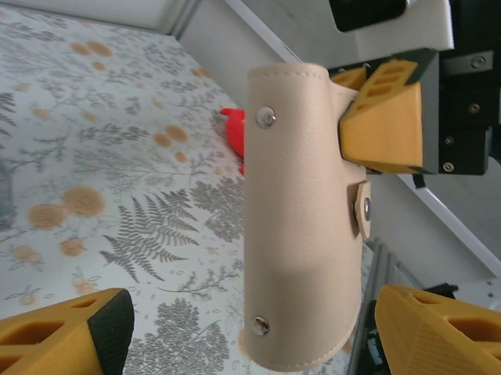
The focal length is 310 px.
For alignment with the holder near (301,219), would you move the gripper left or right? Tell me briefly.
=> With the gripper as reference, the holder near (301,219) sits to the right.
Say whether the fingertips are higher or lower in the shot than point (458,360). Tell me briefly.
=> In the shot, the fingertips appear higher than point (458,360).
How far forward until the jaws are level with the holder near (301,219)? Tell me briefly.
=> The approach-axis offset between the TCP and the holder near (301,219) is 1.7 centimeters.
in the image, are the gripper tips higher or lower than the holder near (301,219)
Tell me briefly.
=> The gripper tips are lower in the image.
